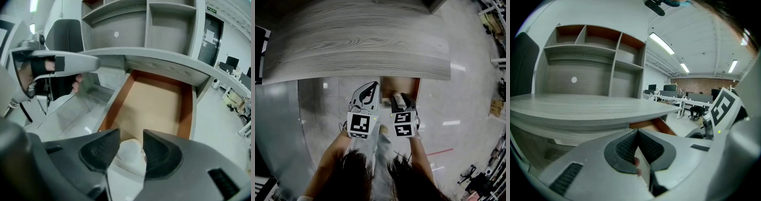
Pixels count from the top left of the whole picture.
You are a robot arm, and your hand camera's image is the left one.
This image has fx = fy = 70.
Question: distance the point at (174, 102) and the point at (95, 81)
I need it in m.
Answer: Looks like 0.854 m.

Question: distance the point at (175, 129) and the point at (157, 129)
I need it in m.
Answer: Looks like 0.050 m.

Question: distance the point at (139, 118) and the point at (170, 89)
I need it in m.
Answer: Looks like 0.144 m.

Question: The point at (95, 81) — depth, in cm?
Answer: 80.0 cm.

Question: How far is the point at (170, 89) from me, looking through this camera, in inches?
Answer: Around 7.8 in.

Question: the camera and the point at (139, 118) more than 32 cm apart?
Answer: No

